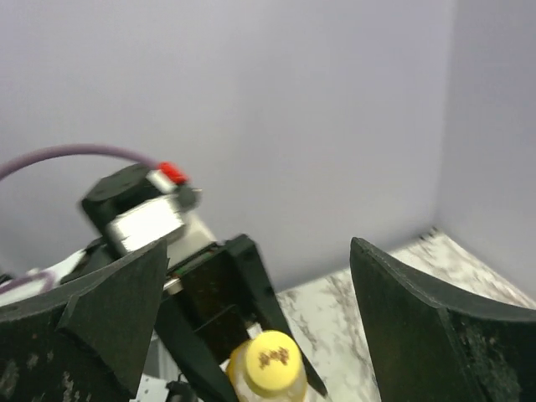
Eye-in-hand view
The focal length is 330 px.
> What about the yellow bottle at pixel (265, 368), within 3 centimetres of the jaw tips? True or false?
false
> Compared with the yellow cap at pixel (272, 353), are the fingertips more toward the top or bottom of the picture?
top
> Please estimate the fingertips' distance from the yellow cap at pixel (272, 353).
around 6.4 centimetres
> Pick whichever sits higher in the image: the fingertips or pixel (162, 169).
pixel (162, 169)
